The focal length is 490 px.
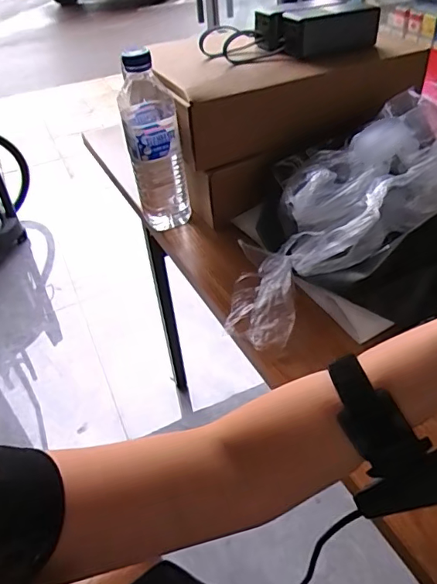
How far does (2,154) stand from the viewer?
8.130 feet

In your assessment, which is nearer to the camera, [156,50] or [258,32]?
[258,32]

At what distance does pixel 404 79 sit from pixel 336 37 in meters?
0.105

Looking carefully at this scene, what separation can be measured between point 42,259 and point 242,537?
1.565 metres

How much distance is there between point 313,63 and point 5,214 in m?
1.629

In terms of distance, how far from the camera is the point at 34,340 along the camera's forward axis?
5.251 ft

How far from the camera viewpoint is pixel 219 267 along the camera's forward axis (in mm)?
585

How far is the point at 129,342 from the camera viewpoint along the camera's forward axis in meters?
1.665

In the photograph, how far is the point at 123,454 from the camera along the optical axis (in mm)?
292

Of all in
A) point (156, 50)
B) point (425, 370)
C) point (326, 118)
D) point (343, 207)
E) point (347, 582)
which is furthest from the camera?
point (347, 582)

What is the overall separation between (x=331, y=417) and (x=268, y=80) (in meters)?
0.428

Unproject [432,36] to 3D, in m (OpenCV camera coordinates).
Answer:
(0.672, -0.801, 1.484)

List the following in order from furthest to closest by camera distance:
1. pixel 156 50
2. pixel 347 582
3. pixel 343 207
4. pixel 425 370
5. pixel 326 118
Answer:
pixel 347 582 > pixel 156 50 > pixel 326 118 > pixel 343 207 > pixel 425 370

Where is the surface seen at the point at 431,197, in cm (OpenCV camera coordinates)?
(23.1, -10.3, 52.3)

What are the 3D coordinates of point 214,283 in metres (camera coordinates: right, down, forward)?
(-0.004, -0.010, 0.580)

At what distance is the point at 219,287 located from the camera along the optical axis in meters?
0.574

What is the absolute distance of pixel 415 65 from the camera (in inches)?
24.98

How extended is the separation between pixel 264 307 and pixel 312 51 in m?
0.360

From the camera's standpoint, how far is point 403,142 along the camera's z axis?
523 mm

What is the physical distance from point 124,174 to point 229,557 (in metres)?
0.860

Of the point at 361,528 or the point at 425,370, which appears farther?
the point at 361,528

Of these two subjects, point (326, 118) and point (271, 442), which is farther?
point (326, 118)

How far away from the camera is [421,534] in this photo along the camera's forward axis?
0.359 metres
